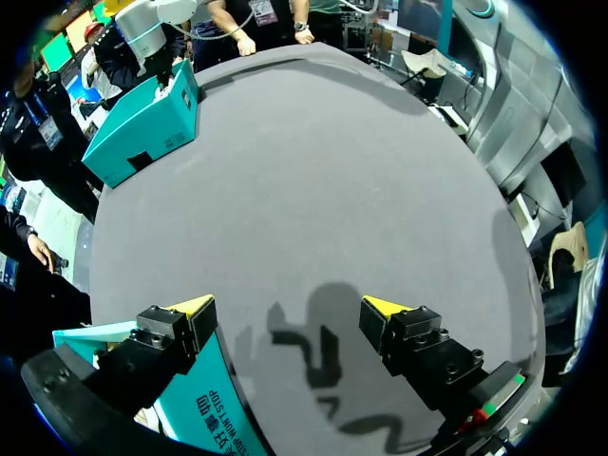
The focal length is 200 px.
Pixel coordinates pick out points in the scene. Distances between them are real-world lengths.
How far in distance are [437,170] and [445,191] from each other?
0.048 meters

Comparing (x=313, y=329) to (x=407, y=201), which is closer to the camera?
(x=313, y=329)

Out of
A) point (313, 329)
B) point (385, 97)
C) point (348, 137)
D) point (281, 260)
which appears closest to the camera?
point (313, 329)

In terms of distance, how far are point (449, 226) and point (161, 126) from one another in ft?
1.942

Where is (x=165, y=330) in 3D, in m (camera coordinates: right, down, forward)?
(-0.049, 0.038, 0.056)

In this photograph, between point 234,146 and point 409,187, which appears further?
point 234,146

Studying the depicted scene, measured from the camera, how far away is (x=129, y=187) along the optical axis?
36.5 cm

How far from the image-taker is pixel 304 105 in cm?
41.0

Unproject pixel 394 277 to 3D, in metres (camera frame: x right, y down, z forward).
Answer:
(0.130, 0.067, 0.242)

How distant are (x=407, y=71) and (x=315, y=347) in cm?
317.9

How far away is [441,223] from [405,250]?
0.089 meters

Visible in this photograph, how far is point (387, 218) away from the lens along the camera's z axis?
27.8 centimetres

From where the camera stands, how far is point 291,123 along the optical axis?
382 mm

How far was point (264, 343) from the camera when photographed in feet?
0.726

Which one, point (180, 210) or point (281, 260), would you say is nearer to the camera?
point (281, 260)

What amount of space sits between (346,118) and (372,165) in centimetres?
14.4

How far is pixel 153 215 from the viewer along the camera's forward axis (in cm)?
31.9

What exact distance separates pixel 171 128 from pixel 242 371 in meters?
0.478

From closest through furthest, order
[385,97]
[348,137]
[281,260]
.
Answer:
[281,260]
[348,137]
[385,97]

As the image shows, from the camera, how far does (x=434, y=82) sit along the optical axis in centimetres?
130.2

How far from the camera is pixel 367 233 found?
272mm

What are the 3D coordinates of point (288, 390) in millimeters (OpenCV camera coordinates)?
(-12, 206, 192)

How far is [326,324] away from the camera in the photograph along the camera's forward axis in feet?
0.744
